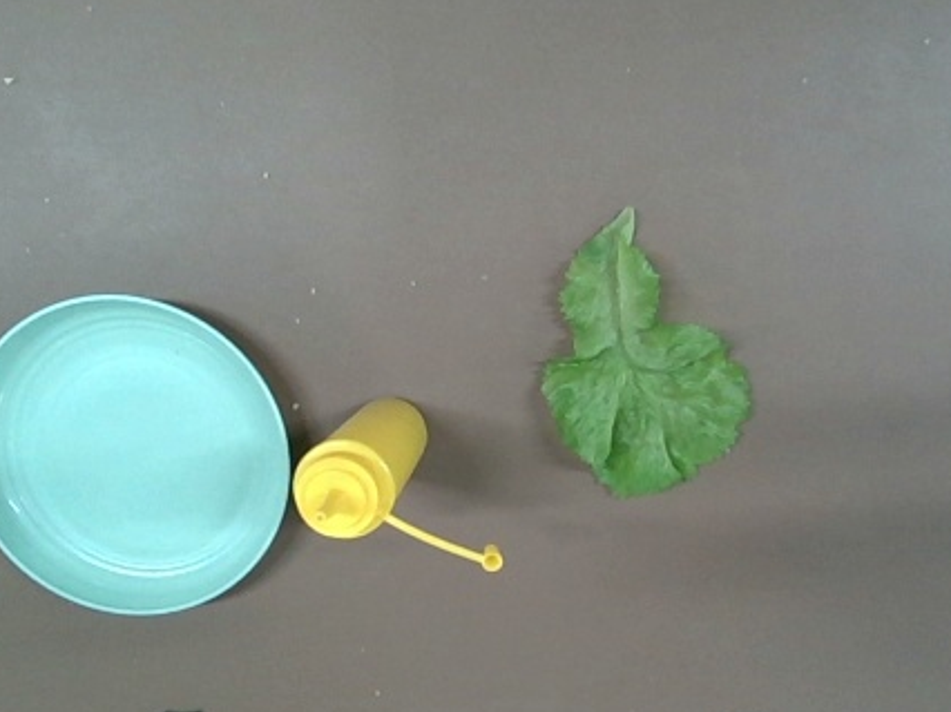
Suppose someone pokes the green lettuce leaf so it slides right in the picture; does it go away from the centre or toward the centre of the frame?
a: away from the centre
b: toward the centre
a
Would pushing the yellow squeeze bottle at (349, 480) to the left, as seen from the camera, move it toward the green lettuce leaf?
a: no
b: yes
a
